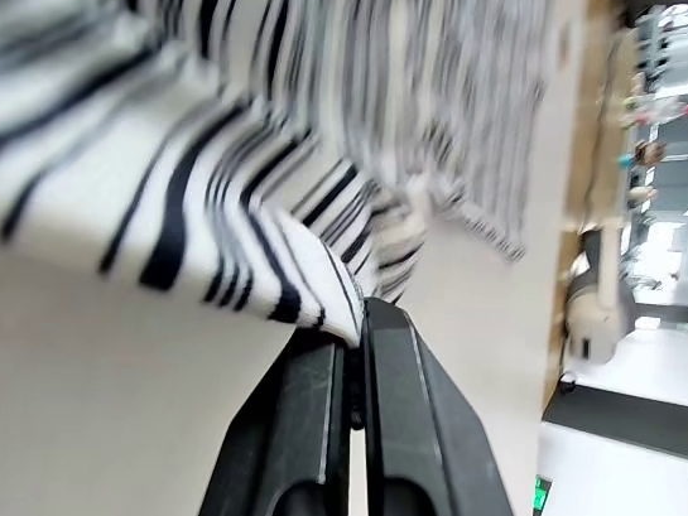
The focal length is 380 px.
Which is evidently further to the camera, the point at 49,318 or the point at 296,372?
the point at 49,318

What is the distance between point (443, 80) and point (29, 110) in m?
0.194

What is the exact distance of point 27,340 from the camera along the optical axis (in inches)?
3.47

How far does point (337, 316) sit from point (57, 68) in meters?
0.078

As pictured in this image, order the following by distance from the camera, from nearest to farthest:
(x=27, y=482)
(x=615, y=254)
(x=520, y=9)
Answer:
(x=27, y=482) → (x=520, y=9) → (x=615, y=254)

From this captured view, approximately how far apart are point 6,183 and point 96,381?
5.0cm

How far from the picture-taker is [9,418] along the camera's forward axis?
8.6 cm

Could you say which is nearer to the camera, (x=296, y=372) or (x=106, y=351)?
(x=296, y=372)

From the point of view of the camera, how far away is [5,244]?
8.3 centimetres

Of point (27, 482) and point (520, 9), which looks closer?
point (27, 482)

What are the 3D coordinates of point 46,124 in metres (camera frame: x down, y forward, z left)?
(-0.027, 0.084, 0.061)

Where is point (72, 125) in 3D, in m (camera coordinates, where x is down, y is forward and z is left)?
(-0.028, 0.088, 0.058)

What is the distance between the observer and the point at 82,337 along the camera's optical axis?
0.315ft

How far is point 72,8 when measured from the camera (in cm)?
8.6

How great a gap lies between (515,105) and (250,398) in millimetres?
345

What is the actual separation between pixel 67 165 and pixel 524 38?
362 mm

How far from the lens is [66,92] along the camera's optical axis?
0.283ft

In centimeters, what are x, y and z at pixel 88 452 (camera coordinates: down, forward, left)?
(5.0, 9.8, 6.5)

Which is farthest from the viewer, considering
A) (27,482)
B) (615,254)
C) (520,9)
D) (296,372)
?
(615,254)

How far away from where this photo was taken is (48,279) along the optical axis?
9.1 cm

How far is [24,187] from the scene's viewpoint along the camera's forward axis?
8.1 centimetres

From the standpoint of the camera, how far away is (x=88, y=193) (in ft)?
0.292
